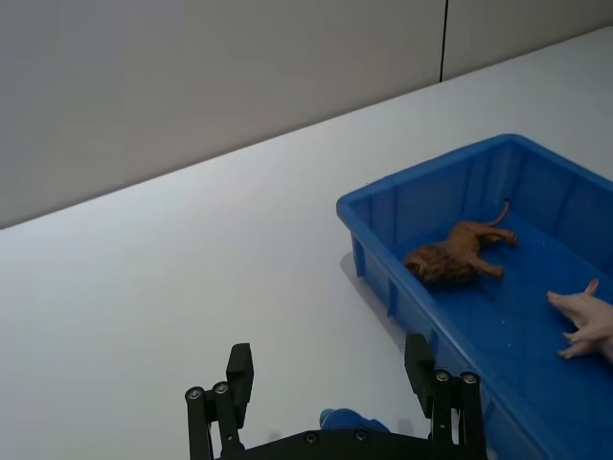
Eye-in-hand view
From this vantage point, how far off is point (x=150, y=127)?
About 445 millimetres
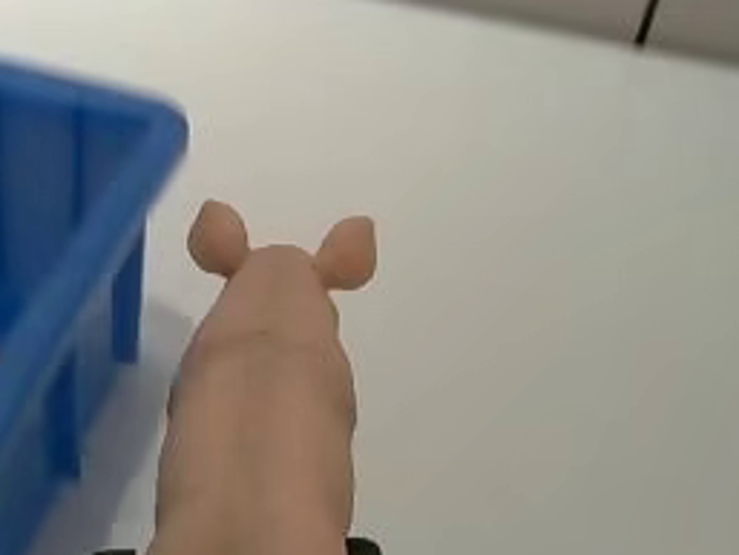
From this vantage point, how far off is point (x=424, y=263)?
About 383 millimetres
